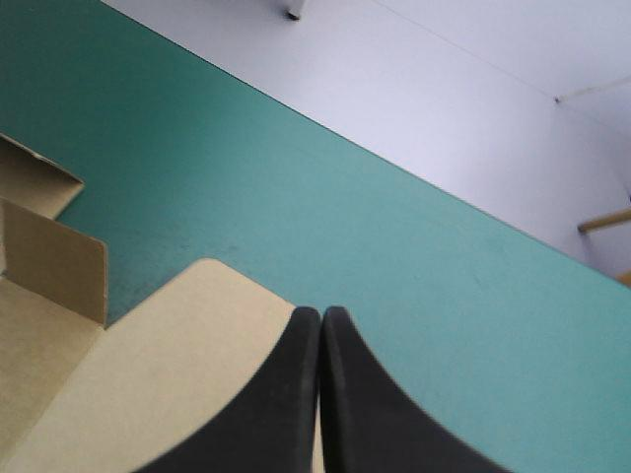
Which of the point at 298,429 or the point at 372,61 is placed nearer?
the point at 298,429

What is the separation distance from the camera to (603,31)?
8.170ft

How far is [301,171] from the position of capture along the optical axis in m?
0.565

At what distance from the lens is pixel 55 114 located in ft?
1.620

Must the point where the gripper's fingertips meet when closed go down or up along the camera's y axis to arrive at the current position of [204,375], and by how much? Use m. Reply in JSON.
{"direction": "down", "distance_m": 0.107}

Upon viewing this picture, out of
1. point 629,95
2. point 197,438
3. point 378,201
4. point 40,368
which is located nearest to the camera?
point 197,438

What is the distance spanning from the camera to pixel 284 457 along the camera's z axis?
62 millimetres

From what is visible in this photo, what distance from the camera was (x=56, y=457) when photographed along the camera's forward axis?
0.356m

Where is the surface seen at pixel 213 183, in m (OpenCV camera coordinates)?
(-0.107, -0.032, 0.516)

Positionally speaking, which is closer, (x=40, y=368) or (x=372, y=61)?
(x=40, y=368)

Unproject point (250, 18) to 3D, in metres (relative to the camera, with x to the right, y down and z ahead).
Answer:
(-0.213, -0.658, 1.647)

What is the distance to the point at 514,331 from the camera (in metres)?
0.552

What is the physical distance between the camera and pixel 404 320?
511 millimetres

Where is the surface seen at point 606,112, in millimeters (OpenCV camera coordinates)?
(1260, -435, 2118)

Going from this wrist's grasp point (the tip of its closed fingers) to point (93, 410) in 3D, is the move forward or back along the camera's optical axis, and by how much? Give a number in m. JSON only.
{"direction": "forward", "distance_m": 0.256}

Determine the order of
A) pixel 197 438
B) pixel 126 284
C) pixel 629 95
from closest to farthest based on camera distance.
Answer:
pixel 197 438 < pixel 126 284 < pixel 629 95

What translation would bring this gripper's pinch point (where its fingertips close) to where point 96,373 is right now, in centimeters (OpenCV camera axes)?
(-17.5, 9.6, 26.9)

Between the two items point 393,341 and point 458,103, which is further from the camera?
point 458,103

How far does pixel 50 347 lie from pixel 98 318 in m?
0.039

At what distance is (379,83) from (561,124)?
0.811 m

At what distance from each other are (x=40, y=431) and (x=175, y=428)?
0.096m

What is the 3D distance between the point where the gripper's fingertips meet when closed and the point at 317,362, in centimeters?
2.6

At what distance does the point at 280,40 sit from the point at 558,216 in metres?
1.118

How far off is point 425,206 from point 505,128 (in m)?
1.382

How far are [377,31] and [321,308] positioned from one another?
1595 millimetres

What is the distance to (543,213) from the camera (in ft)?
5.455

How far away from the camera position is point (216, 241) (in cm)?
48.4
